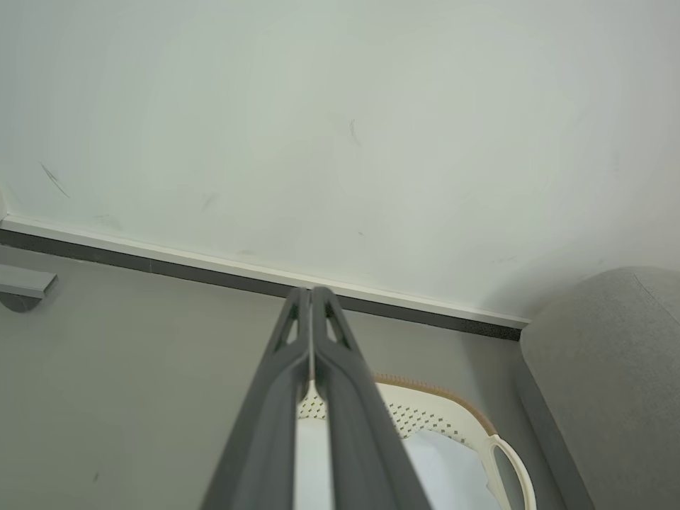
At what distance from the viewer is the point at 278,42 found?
1.519ft

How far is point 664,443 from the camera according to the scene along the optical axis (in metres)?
0.427

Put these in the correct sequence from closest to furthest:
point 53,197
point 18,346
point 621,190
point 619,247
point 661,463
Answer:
point 661,463 < point 18,346 < point 53,197 < point 621,190 < point 619,247

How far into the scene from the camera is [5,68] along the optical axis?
0.443 metres

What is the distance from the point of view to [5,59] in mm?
437

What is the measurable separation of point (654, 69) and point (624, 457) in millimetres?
535

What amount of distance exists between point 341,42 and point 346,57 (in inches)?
0.78

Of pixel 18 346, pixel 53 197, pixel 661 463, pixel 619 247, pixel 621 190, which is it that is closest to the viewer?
pixel 661 463

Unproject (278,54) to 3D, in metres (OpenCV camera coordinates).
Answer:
(-0.085, -0.273, 0.472)

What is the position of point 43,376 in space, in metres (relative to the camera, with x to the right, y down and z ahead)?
(-0.449, 0.184, 0.462)

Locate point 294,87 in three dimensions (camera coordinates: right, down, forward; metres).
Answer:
(-0.066, -0.241, 0.499)

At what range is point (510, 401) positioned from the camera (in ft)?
2.349

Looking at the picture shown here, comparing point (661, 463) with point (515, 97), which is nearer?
point (661, 463)

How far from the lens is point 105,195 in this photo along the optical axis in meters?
0.575

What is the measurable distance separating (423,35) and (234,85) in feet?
0.871

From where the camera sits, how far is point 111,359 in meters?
0.519

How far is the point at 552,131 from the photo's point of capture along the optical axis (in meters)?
0.566

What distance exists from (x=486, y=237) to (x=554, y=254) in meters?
0.154

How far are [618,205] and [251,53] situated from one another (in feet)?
2.202

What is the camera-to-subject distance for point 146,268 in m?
0.671

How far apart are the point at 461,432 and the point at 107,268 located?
2.302ft

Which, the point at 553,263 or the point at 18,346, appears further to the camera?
the point at 553,263
